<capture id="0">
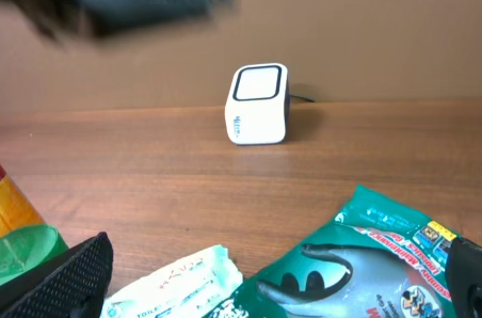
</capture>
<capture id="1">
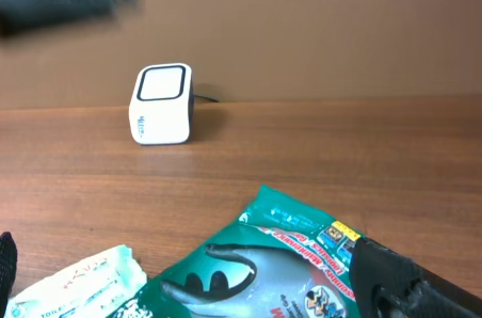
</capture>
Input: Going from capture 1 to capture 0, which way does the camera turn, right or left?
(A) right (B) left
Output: B
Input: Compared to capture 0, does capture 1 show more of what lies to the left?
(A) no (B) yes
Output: A
